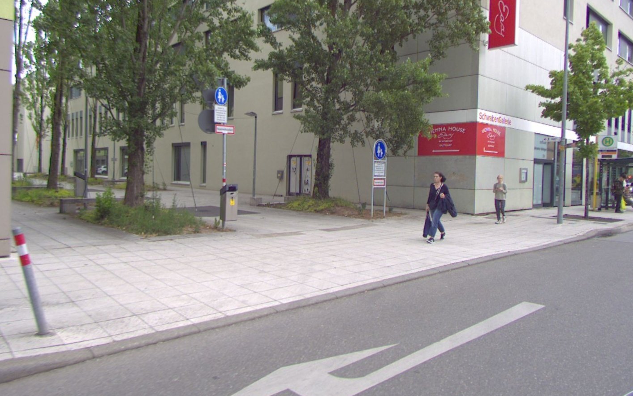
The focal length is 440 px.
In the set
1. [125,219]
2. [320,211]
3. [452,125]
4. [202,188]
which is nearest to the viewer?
[125,219]

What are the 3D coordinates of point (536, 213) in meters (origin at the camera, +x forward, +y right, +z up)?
(17.60, 8.27, -0.56)

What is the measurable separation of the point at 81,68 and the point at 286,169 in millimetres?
13652

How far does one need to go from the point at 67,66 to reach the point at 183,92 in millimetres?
3971

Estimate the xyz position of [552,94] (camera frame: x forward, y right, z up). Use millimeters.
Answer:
(18396, 9343, 3998)

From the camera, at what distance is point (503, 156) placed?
18501mm

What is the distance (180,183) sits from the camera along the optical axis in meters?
32.7

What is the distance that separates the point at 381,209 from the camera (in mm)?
16826

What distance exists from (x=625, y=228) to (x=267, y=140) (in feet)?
55.8

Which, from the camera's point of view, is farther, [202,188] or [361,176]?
[202,188]

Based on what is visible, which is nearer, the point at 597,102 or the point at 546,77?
the point at 597,102

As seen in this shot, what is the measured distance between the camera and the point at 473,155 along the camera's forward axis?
677 inches

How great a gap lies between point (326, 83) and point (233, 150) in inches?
556

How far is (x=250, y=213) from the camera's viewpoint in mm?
15552

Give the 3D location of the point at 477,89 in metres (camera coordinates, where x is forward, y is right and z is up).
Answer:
(17.93, 6.29, 4.11)

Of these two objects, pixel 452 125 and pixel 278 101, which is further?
pixel 278 101

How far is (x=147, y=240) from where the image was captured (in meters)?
8.66

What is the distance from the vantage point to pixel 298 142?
23.8m

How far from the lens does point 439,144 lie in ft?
59.4

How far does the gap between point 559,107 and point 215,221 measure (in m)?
14.2

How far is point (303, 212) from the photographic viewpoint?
52.1 feet

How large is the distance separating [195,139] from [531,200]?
70.0 ft

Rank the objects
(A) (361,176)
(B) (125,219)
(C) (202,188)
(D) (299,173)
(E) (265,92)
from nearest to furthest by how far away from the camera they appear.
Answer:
(B) (125,219), (A) (361,176), (D) (299,173), (E) (265,92), (C) (202,188)
